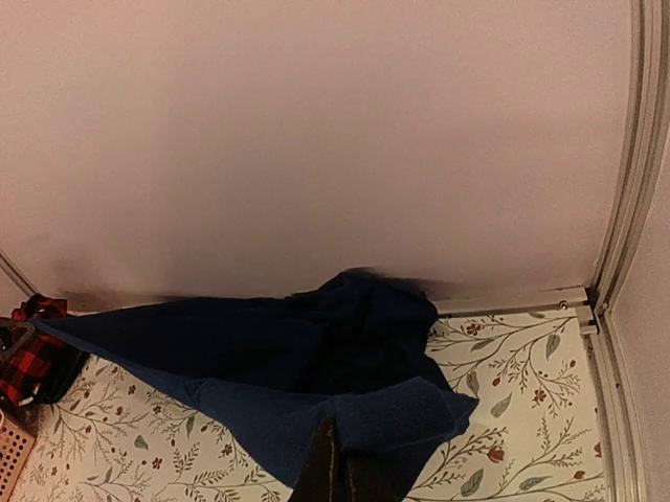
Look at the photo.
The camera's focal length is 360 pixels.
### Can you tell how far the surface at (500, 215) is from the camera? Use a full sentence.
The camera is separated from the surface at (500, 215) by 33.1 cm.

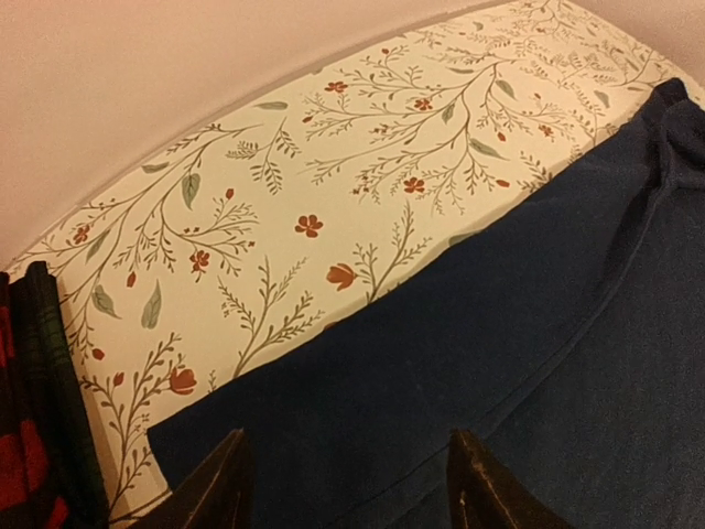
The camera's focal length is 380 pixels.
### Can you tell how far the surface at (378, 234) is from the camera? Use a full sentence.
The camera is separated from the surface at (378, 234) by 22.3 cm.

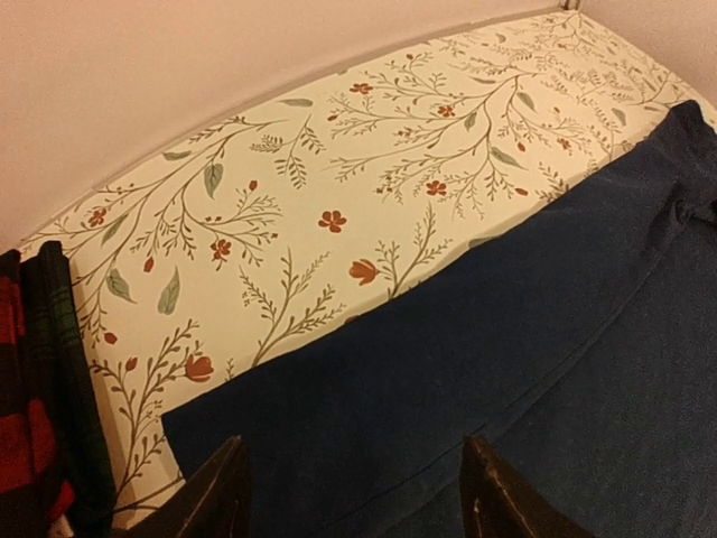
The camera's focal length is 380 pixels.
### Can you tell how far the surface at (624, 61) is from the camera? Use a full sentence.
The camera is separated from the surface at (624, 61) by 39.1 cm.

